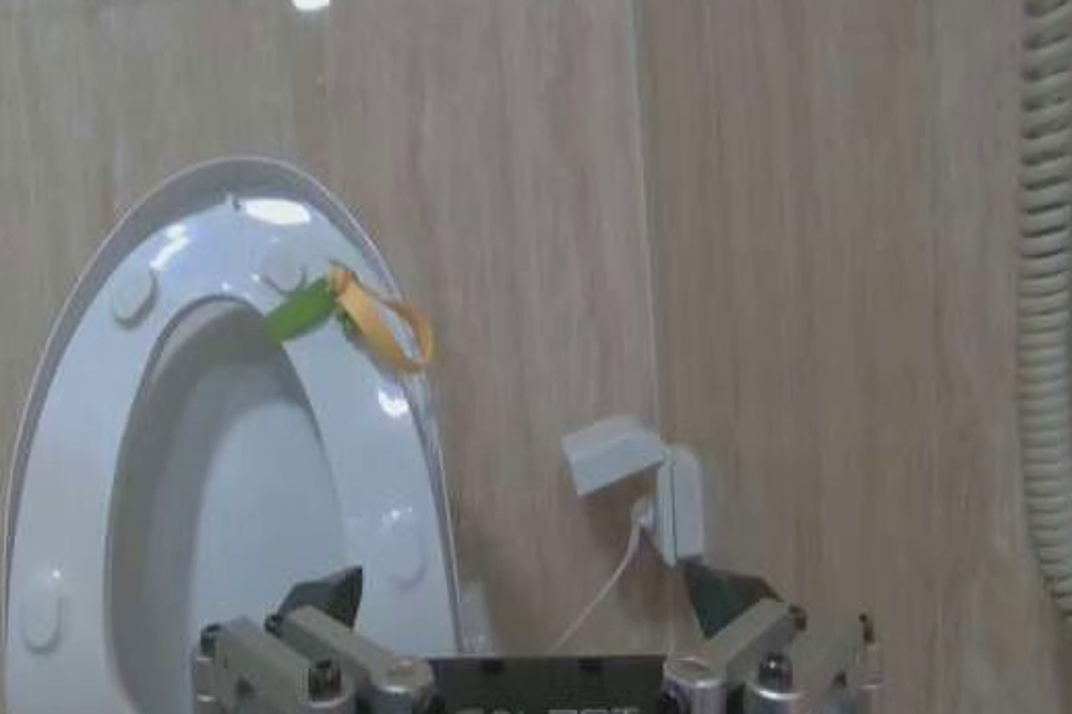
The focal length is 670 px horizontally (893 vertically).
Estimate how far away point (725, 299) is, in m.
0.69
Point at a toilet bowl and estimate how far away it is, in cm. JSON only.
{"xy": [201, 464], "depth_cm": 63.9}
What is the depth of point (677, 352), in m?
0.85
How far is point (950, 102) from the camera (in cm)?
37.3
